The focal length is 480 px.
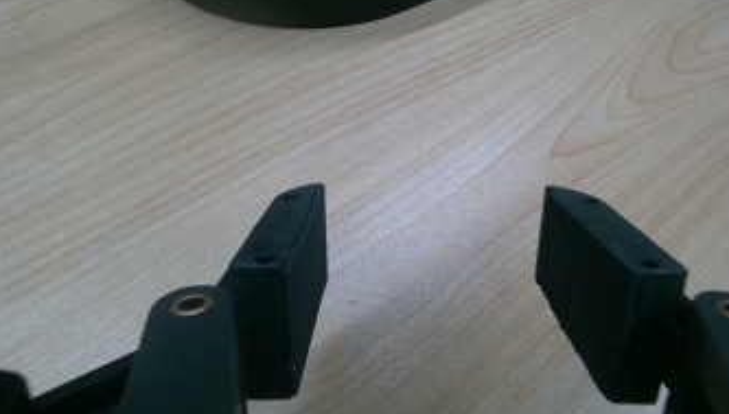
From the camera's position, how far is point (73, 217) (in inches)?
5.52

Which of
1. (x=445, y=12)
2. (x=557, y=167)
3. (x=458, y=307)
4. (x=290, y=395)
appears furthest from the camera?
(x=445, y=12)

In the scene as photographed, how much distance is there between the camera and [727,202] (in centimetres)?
14.5

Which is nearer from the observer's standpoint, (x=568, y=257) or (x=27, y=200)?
(x=568, y=257)

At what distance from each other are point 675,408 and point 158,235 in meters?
0.13

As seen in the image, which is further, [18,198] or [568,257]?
[18,198]

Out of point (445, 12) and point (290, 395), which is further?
point (445, 12)

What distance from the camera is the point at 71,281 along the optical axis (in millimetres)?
129

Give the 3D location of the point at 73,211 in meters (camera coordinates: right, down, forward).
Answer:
(-0.084, 0.001, 0.141)

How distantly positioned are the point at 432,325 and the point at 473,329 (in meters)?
0.01

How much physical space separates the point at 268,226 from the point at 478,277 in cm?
6.9

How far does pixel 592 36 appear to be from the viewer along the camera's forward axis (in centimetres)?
19.5

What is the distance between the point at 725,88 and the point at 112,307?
0.735ft

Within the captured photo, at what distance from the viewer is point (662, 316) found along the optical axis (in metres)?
0.07

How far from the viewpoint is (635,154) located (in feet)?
0.51

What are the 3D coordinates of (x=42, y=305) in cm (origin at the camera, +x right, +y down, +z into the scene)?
(-8.2, 2.5, 12.5)

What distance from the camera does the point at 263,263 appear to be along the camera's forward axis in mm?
72

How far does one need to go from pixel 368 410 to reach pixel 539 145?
0.10 metres

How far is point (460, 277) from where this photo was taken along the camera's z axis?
13.1 cm

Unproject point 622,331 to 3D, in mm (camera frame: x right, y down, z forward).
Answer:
(39, 19, 70)

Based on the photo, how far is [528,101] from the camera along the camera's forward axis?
0.17 m

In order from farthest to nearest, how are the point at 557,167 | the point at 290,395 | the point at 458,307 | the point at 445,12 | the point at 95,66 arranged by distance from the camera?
the point at 445,12, the point at 95,66, the point at 557,167, the point at 458,307, the point at 290,395

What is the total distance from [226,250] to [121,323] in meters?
0.03
